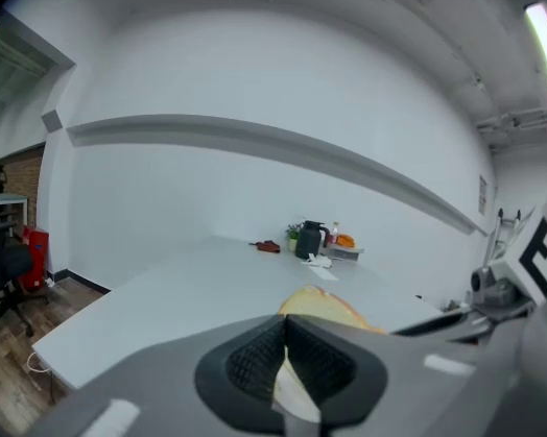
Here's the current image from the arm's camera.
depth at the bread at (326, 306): 5.8 inches
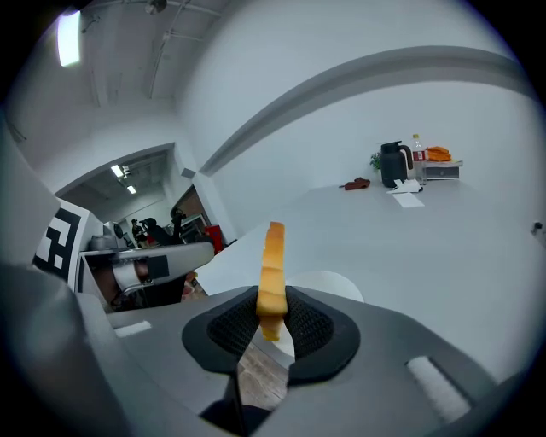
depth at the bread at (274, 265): 4.5 inches
